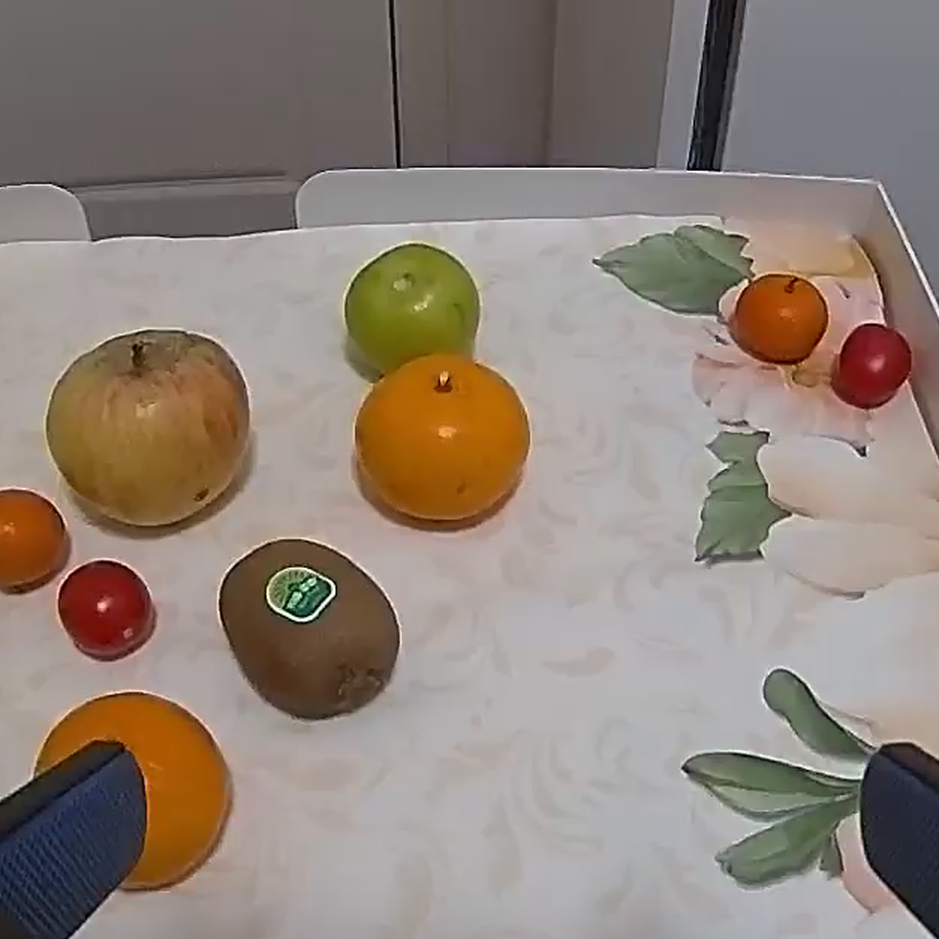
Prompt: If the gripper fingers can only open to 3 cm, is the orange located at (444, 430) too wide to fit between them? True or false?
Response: True.

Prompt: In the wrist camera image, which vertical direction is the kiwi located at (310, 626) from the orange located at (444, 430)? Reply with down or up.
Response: Down.

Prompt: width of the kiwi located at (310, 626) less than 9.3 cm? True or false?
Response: True.

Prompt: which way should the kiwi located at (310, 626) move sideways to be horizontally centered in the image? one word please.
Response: Right.

